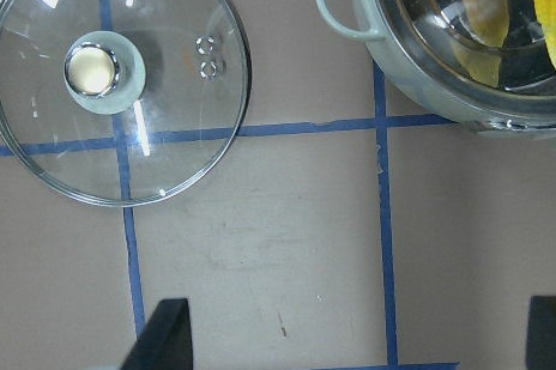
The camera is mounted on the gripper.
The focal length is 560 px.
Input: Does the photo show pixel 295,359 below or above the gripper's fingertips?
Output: below
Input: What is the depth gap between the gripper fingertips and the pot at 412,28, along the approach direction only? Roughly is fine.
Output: 9 inches
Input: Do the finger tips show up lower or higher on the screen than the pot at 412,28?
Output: lower
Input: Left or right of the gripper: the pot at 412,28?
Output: right
